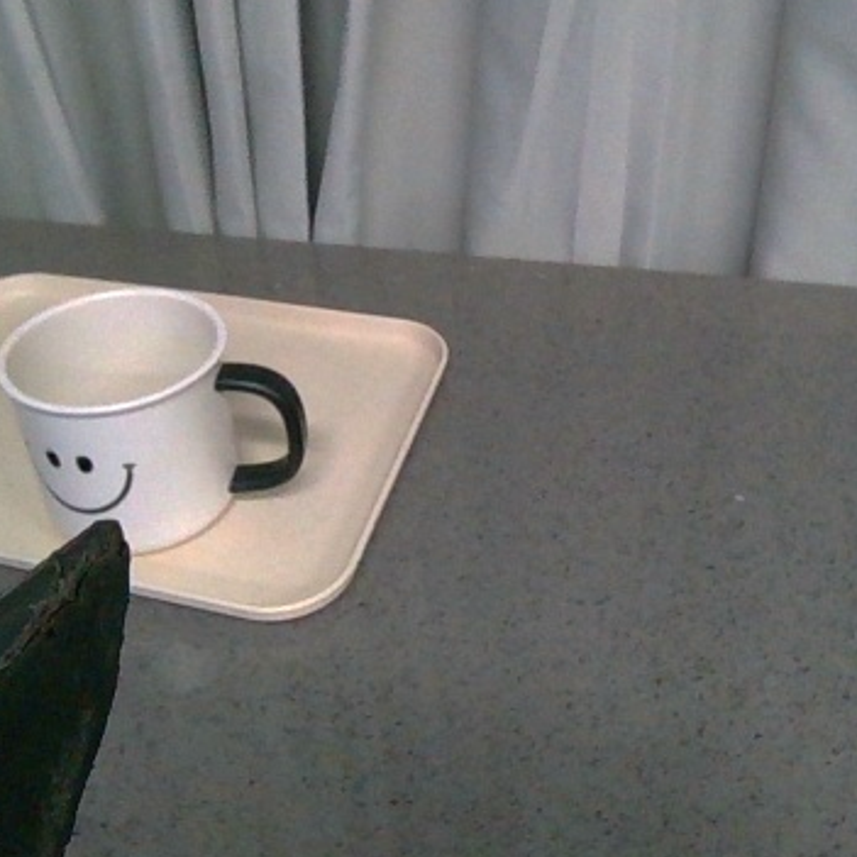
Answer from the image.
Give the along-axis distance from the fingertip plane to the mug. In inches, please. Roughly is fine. 13
